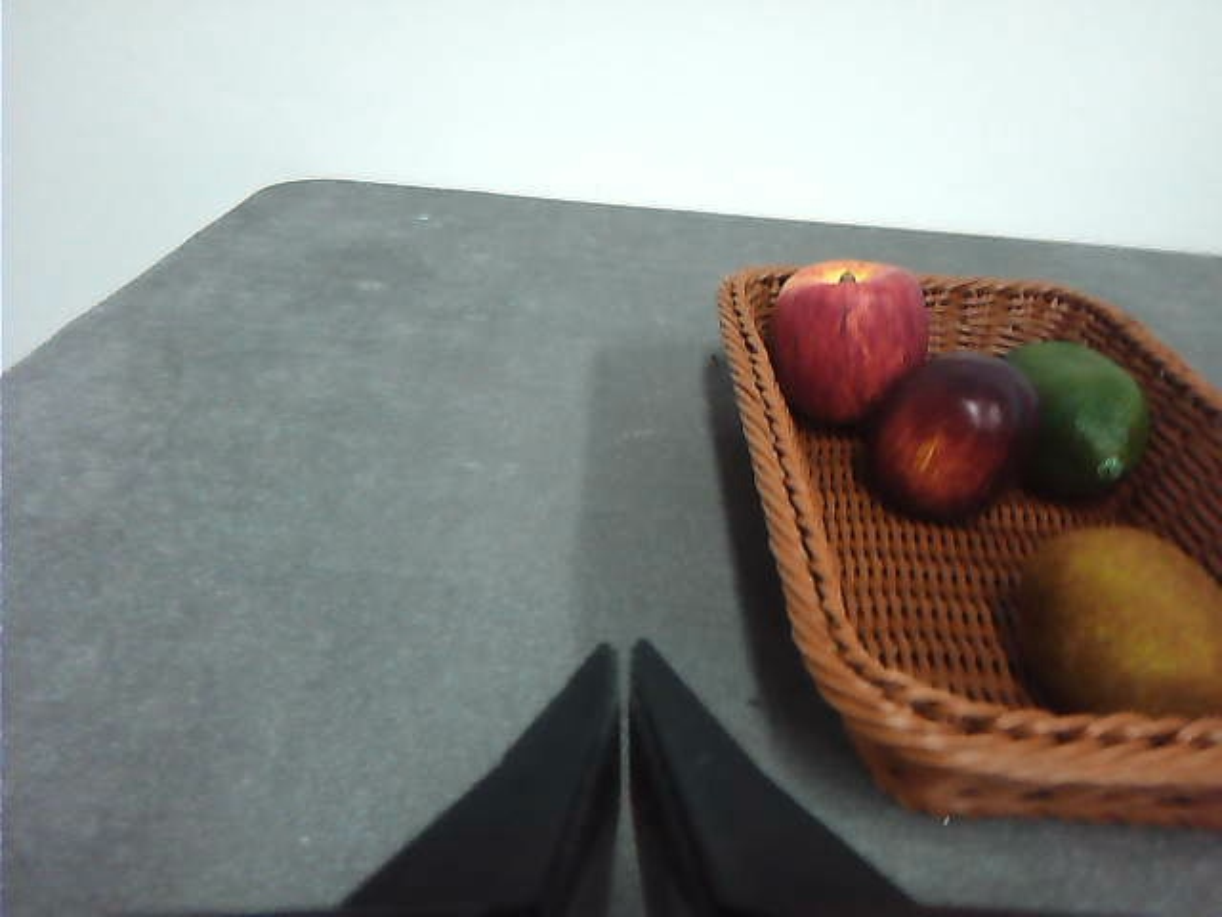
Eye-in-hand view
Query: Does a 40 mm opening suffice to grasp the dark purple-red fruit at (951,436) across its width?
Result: No.
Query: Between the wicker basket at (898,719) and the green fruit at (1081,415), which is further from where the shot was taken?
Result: The green fruit.
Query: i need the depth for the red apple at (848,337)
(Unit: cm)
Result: Around 36.1 cm.
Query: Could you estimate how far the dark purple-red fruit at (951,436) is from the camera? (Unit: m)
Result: Around 0.318 m.
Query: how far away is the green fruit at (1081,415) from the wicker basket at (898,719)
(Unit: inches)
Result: Around 7.8 in.
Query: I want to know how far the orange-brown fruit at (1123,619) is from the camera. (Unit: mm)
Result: Around 241 mm.
